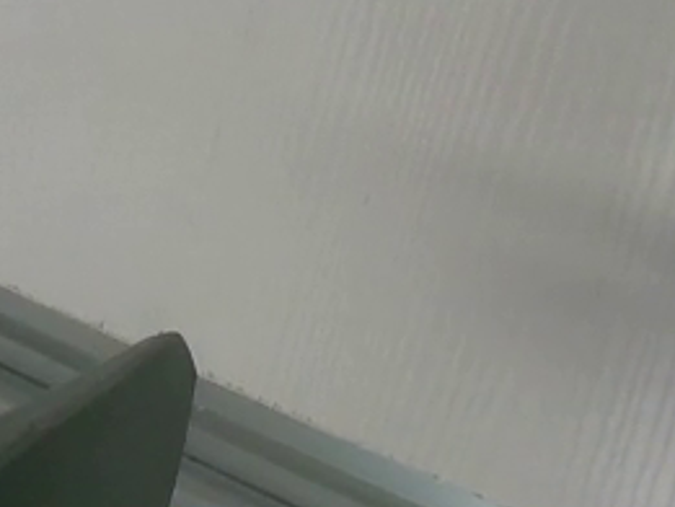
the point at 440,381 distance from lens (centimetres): 30.0
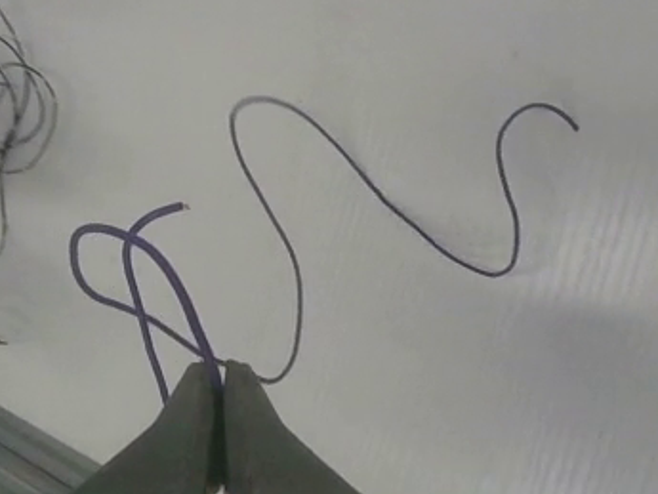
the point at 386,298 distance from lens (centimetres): 35.0
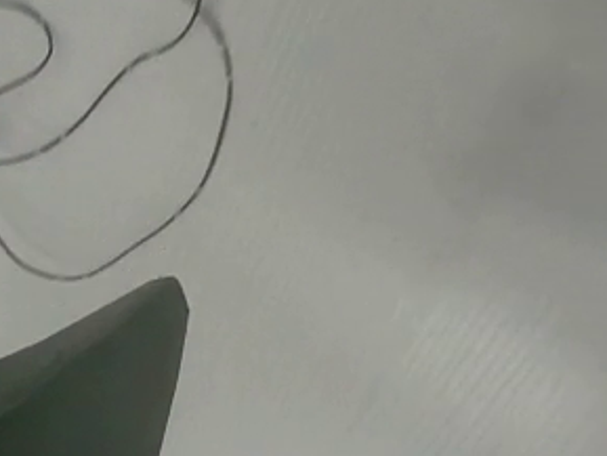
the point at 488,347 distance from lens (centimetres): 31.7
